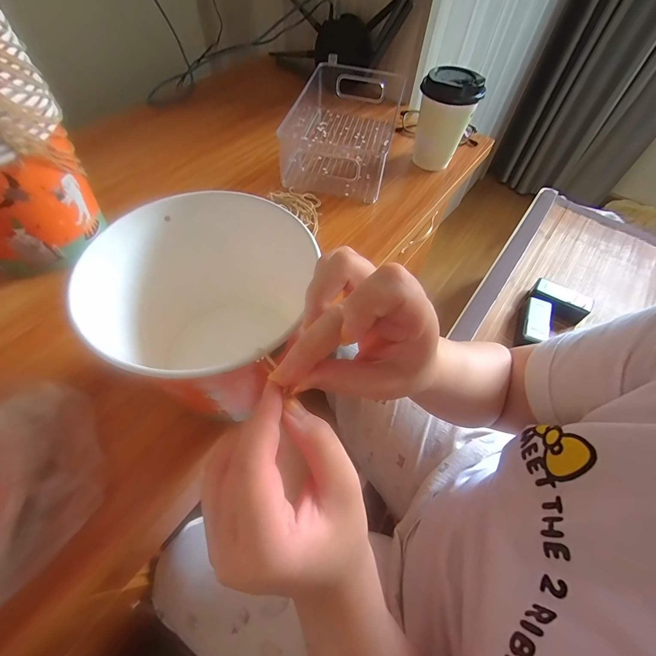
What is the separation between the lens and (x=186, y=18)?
2.517 feet

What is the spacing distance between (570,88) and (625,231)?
0.916 meters

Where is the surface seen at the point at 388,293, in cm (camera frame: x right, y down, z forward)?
(2.8, -1.6, 15.6)

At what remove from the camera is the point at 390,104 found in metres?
0.619

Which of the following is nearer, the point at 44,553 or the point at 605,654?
the point at 605,654

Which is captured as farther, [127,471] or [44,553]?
[127,471]

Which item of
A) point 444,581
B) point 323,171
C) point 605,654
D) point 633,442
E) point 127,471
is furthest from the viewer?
point 323,171

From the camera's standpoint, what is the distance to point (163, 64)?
73.3cm

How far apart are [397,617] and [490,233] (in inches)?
56.19

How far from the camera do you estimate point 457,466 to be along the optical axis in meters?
0.459

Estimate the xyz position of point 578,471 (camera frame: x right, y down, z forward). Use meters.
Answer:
(0.191, 0.110, 0.255)

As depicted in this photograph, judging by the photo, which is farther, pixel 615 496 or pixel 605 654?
pixel 615 496

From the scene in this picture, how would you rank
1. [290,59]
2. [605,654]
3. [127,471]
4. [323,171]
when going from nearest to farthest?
[605,654] → [127,471] → [323,171] → [290,59]

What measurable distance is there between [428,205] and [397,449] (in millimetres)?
372

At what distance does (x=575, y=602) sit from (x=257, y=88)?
0.840 m

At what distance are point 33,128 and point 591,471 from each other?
536 millimetres

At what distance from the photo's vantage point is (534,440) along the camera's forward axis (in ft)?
0.981

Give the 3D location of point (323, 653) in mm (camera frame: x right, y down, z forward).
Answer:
(-3, 203, 208)

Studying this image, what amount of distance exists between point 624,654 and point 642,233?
1153mm

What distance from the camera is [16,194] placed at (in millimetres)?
310

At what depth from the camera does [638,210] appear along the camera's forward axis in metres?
1.468

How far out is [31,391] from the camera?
0.952 ft

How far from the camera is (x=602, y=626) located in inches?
7.75
